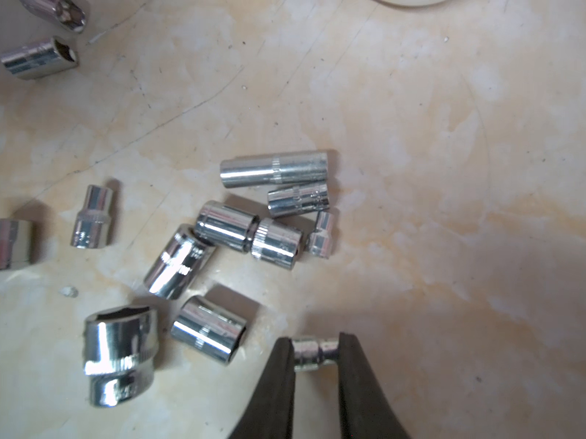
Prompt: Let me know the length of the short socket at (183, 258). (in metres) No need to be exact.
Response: Around 0.03 m

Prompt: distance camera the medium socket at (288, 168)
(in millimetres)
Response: Around 106 mm

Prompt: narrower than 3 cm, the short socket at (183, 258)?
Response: Yes

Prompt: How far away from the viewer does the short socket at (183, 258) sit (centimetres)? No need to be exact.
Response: Around 10 cm

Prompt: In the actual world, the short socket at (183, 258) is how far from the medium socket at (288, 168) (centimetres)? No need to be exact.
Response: Around 6 cm

